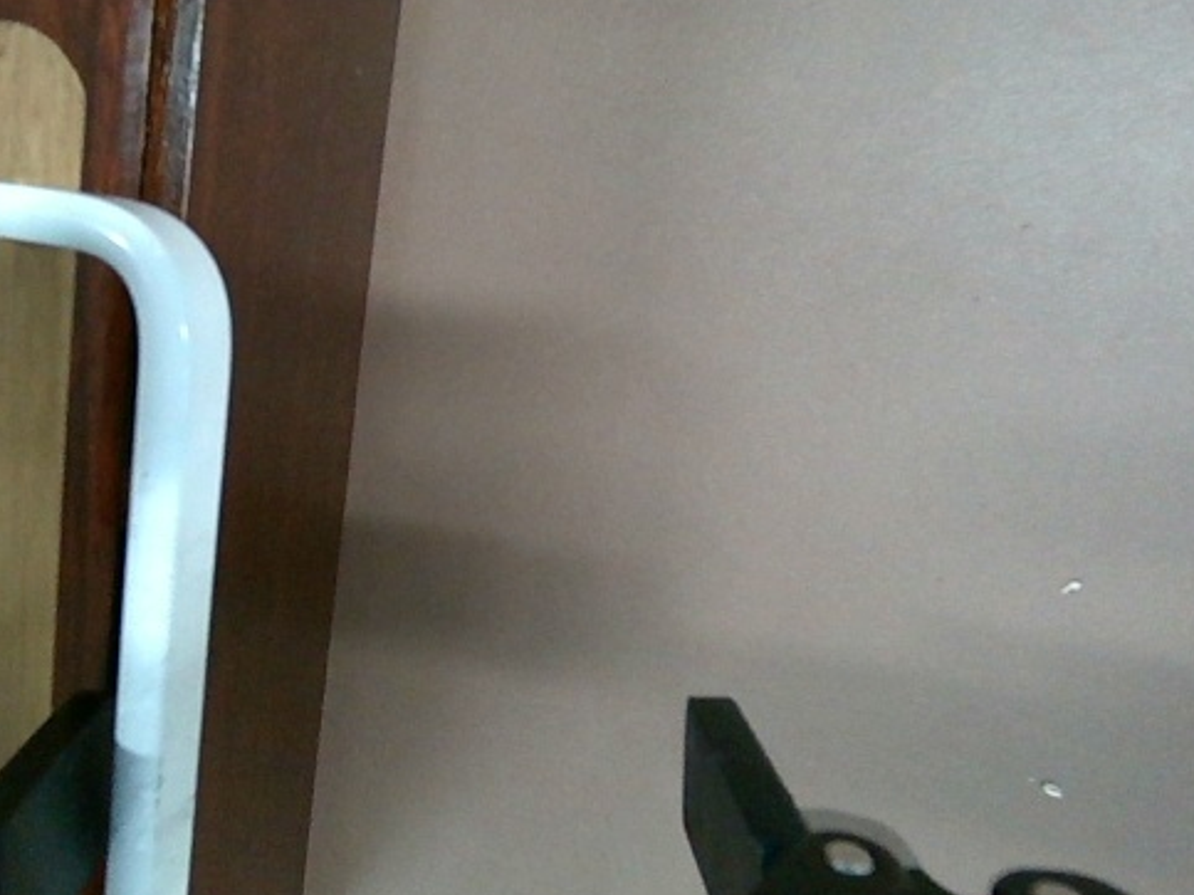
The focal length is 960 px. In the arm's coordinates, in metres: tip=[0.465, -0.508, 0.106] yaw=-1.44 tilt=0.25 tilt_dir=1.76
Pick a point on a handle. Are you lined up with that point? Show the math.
Handle: pixel (174, 522)
Going straight down, the gripper lands at: (527, 558)
Gap right in the picture ~ -0.017 m
Gap up in the picture ~ 0.049 m
Picture right, in the arm's axes = (cos(yaw), sin(yaw)) = (cos(-1.44), sin(-1.44)) = (0.130, -0.991)
Picture up, in the arm's axes = (-sin(yaw), cos(yaw)) = (0.991, 0.130)
Move = gap right * picture right + gap up * picture up = -0.017 * (0.130, -0.991) + 0.049 * (0.991, 0.130) = (0.046, 0.023) m
Goal = tip + move = (0.465, -0.508) + (0.046, 0.023) = (0.511, -0.485) m
Length of the move = sqrt(0.046**2 + 0.023**2) = 0.051 m
Lined up (within 0.02 m)? 0.051 >= 0.02, so no
